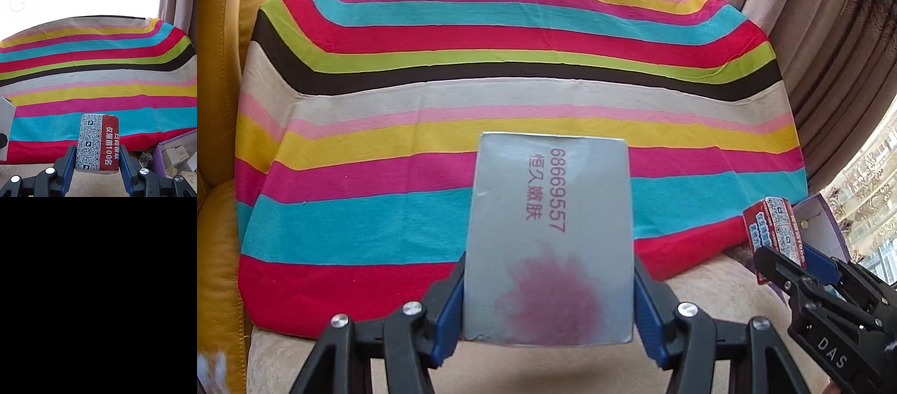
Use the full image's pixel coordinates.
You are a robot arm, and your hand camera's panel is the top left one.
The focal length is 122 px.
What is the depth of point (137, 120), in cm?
23.9
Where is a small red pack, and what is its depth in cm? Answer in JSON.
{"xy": [98, 143], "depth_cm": 10.6}
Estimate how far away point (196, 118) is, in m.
0.234
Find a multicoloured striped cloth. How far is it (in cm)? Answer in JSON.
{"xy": [90, 82], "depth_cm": 32.3}
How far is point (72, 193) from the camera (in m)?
0.154
